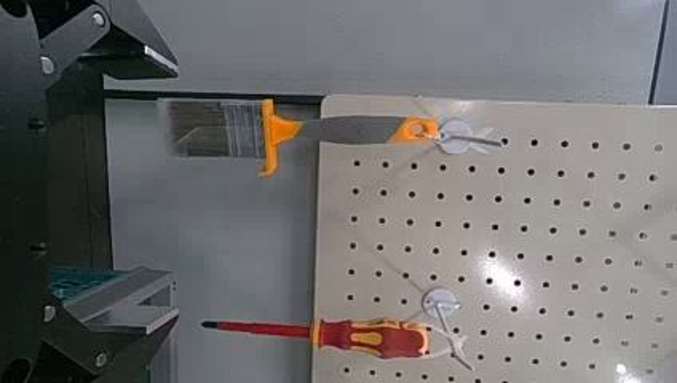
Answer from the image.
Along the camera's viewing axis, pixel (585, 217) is 34.5 centimetres out.
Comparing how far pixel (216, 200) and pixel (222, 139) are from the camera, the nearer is pixel (222, 139).
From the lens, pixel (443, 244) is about 36.0 centimetres away.
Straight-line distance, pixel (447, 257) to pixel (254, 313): 23.5 centimetres.
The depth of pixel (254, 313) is 41.7 centimetres.
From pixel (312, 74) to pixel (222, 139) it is 13.7 centimetres.
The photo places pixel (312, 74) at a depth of 37.6 centimetres.
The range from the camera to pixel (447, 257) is 36.1 centimetres.
